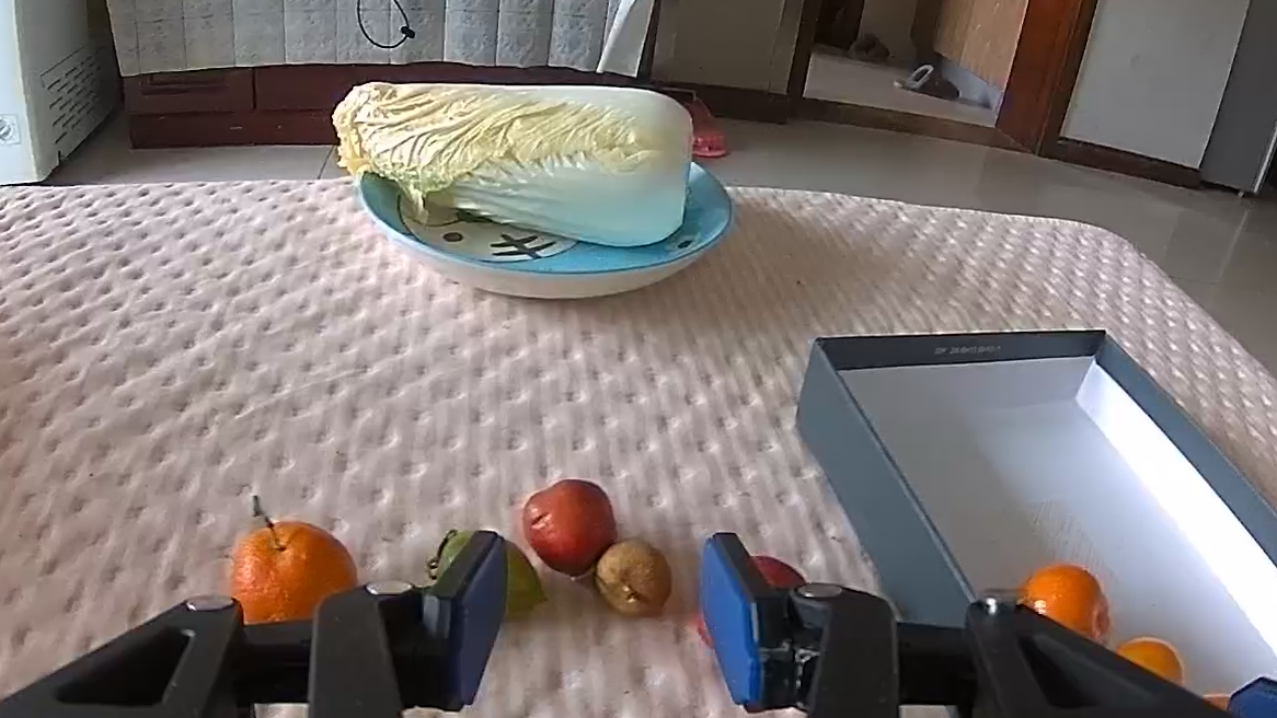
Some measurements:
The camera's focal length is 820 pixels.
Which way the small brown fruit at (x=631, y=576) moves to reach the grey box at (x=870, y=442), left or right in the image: right.
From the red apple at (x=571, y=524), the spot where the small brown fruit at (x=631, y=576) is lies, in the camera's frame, 1.8 cm to the right, 1.5 cm down and 0.7 cm back.
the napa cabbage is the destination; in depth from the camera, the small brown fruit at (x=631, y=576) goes farther
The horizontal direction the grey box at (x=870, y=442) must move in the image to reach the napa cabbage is left.
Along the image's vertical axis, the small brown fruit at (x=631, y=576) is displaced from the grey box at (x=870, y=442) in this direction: down.
